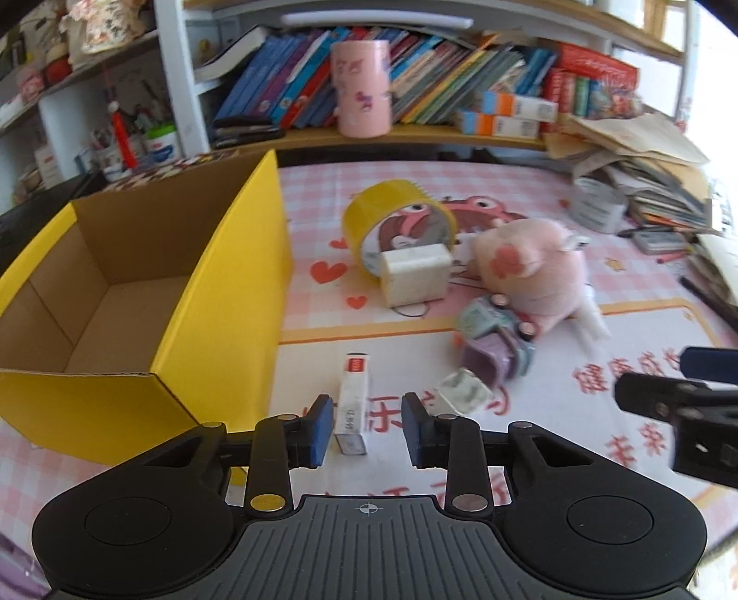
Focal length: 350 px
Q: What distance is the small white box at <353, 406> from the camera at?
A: 7.3 in from the camera.
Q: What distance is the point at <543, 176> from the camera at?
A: 19.1 in from the camera.
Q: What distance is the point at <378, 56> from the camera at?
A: 15.8 in from the camera.
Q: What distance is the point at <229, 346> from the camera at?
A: 6.2 in from the camera.
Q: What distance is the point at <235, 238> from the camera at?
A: 6.7 in from the camera.
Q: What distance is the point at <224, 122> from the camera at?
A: 19.2 in from the camera.
